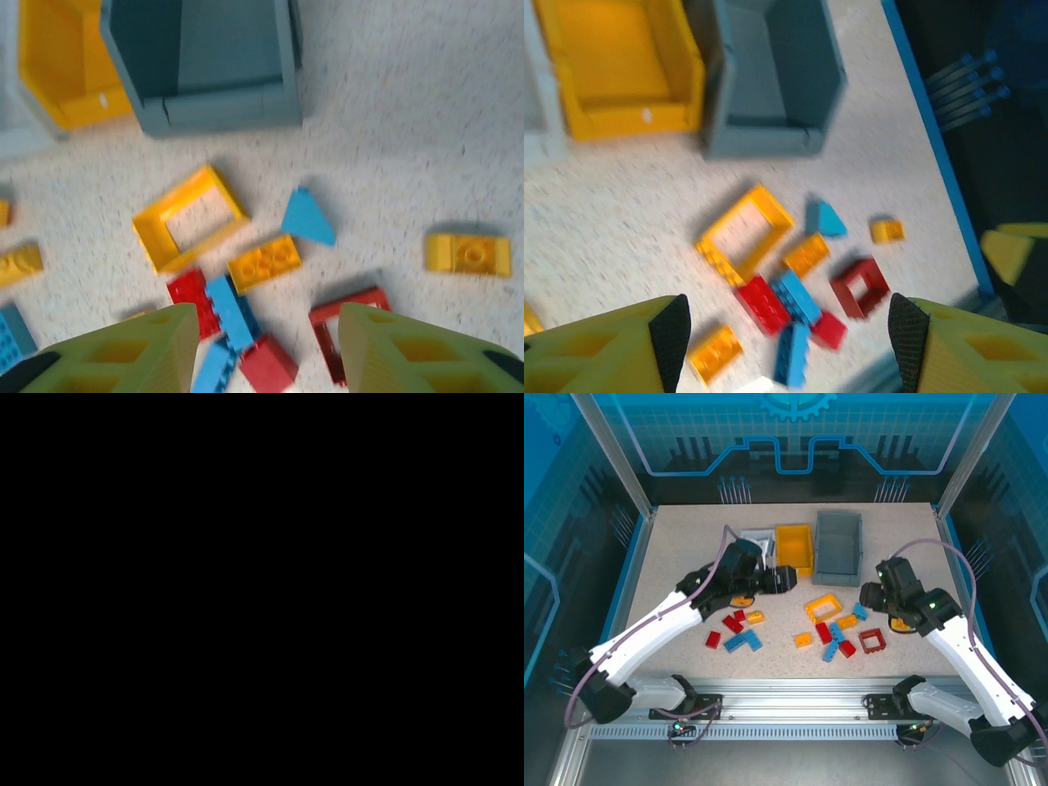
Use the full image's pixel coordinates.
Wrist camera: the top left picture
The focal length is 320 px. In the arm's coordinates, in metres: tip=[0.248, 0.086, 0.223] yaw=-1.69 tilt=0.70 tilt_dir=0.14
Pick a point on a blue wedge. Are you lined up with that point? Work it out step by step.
Blue wedge: at (308, 218)
Where the gripper would land if lowered vertically: (316, 284)
Error right in the image ~ -0.003 m
Error up in the image ~ 0.055 m
Image right, in the arm's axes = (cos(yaw), sin(yaw)) = (cos(-1.69), sin(-1.69)) = (-0.119, -0.993)
Image up, in the arm's axes = (-sin(yaw), cos(yaw)) = (0.993, -0.119)
Move = error right * image right + error up * image up = -0.003 * (-0.119, -0.993) + 0.055 * (0.993, -0.119) = (0.055, -0.004) m
Target = tip + move = (0.248, 0.086) + (0.055, -0.004) = (0.303, 0.082) m
Distance to move = sqrt(0.055**2 + (-0.004)**2) = 0.055 m
Lined up (within 0.02 m)? 0.055 >= 0.02, so no
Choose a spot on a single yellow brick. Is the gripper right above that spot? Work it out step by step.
Single yellow brick: at (467, 254)
Where the gripper would land if lowered vertically: (316, 284)
Error right in the image ~ 0.122 m
Error up in the image ~ 0.023 m
Image right, in the arm's axes = (cos(yaw), sin(yaw)) = (cos(-1.69), sin(-1.69)) = (-0.119, -0.993)
Image up, in the arm's axes = (-sin(yaw), cos(yaw)) = (0.993, -0.119)
Move = error right * image right + error up * image up = 0.122 * (-0.119, -0.993) + 0.023 * (0.993, -0.119) = (0.008, -0.124) m
Target = tip + move = (0.248, 0.086) + (0.008, -0.124) = (0.256, -0.038) m
Distance to move = sqrt(0.008**2 + (-0.124)**2) = 0.124 m
Lined up (within 0.02 m)? 0.124 >= 0.02, so no
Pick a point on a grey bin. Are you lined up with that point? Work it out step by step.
Grey bin: at (213, 110)
Where the gripper would land if lowered vertically: (316, 284)
Error right in the image ~ -0.081 m
Error up in the image ~ 0.153 m
Image right, in the arm's axes = (cos(yaw), sin(yaw)) = (cos(-1.69), sin(-1.69)) = (-0.119, -0.993)
Image up, in the arm's axes = (-sin(yaw), cos(yaw)) = (0.993, -0.119)
Move = error right * image right + error up * image up = -0.081 * (-0.119, -0.993) + 0.153 * (0.993, -0.119) = (0.162, 0.062) m
Target = tip + move = (0.248, 0.086) + (0.162, 0.062) = (0.410, 0.148) m
Distance to move = sqrt(0.162**2 + 0.062**2) = 0.173 m
Lined up (within 0.02 m)? 0.173 >= 0.02, so no
